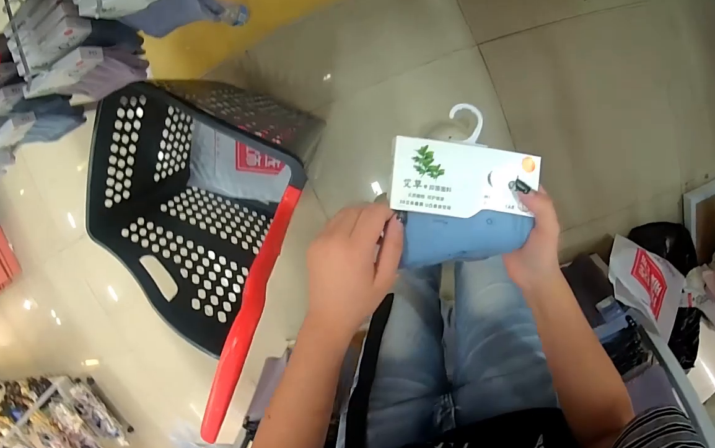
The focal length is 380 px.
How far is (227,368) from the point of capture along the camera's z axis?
0.311m

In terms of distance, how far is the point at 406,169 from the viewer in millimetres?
304

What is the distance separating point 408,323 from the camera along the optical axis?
2.056ft

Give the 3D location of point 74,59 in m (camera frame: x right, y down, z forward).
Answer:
(-0.339, -0.211, 0.342)

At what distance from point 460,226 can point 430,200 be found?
3.5 cm

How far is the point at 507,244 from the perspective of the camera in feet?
1.030

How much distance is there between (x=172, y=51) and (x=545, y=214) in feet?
3.518

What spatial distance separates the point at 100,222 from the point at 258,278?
1.915 feet

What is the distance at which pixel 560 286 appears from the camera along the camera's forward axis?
0.309 m

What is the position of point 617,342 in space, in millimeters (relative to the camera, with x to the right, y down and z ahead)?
(592, 250, 679)

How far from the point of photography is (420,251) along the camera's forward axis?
0.321 meters

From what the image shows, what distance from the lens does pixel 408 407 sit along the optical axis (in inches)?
17.72

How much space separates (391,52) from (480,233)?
2.553 feet

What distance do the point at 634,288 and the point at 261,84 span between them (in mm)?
1137

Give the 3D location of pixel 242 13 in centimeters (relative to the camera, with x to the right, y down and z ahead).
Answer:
(-28.2, -55.4, 85.7)

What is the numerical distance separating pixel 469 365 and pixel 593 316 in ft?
1.478

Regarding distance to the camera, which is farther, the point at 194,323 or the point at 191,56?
the point at 191,56

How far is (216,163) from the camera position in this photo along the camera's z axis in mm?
1061

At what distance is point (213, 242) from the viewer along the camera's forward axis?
2.828 feet
